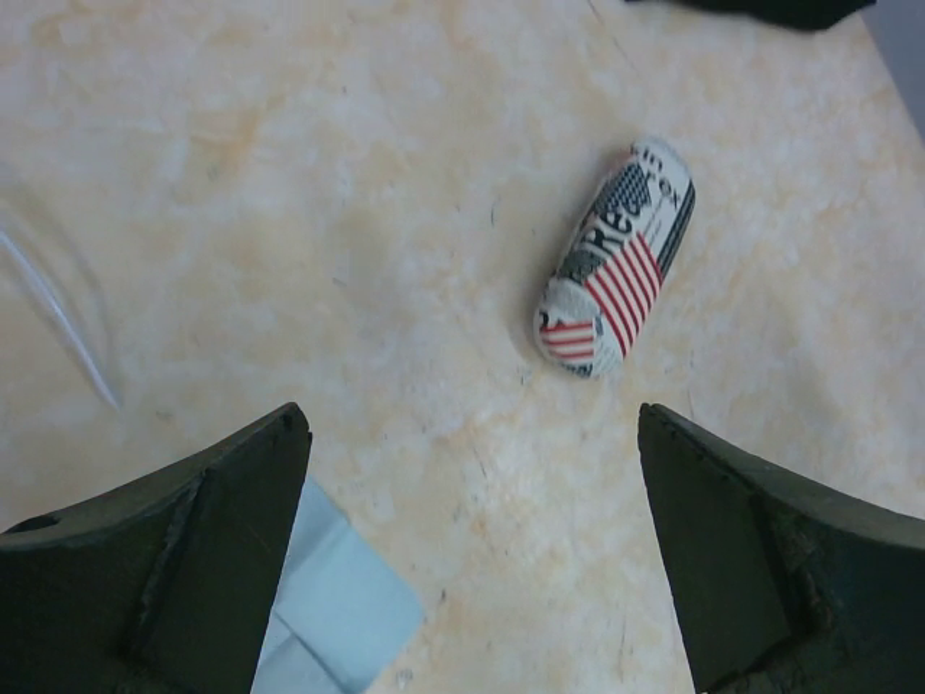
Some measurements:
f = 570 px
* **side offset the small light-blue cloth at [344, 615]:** left by 6.3 centimetres
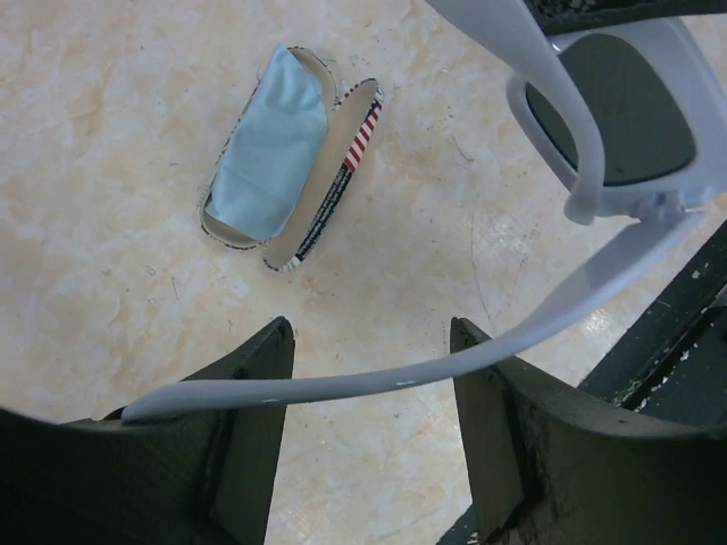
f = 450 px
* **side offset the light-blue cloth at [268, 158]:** left by 7.8 centimetres
